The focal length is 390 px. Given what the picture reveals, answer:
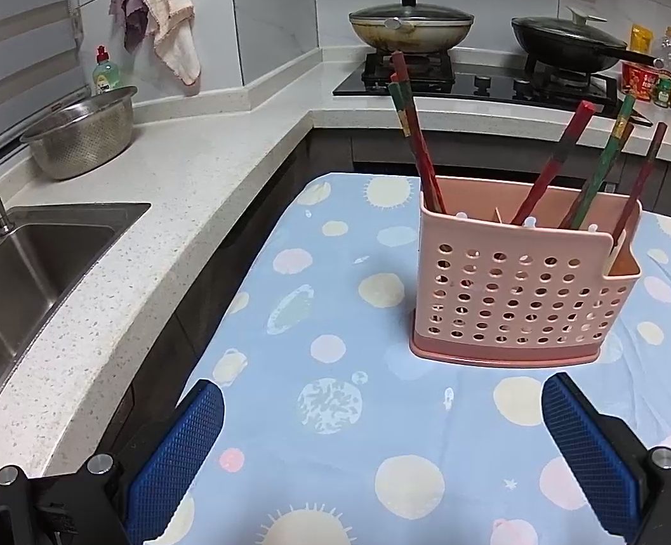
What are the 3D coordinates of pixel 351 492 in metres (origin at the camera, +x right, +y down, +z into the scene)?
(0.008, 0.155, 0.244)

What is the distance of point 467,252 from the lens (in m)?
0.253

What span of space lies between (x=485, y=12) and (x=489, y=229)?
1129 mm

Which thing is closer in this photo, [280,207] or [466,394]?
[466,394]

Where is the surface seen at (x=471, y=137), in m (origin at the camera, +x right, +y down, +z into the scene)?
(0.261, -0.264, 0.695)

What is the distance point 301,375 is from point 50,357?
0.235 metres

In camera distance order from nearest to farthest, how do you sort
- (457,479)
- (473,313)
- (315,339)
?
1. (457,479)
2. (473,313)
3. (315,339)

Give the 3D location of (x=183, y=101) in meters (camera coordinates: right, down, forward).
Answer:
(-0.348, -0.375, 0.765)

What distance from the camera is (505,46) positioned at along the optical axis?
1.013 meters

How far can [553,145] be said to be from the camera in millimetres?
659

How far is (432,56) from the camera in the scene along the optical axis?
0.864 meters

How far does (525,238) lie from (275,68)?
0.848 meters

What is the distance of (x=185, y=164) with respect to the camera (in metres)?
0.570

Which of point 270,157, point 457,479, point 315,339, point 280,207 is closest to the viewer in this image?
point 457,479

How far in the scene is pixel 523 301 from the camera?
266 mm

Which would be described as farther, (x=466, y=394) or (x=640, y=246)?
(x=640, y=246)

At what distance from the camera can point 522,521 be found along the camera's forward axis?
207mm

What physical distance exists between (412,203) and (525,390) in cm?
30.1

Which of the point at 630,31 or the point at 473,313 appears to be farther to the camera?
the point at 630,31

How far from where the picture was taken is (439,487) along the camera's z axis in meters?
0.239

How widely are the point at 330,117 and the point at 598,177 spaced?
1.918 ft

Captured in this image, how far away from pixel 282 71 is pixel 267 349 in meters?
0.775

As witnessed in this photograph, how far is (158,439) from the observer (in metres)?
0.081
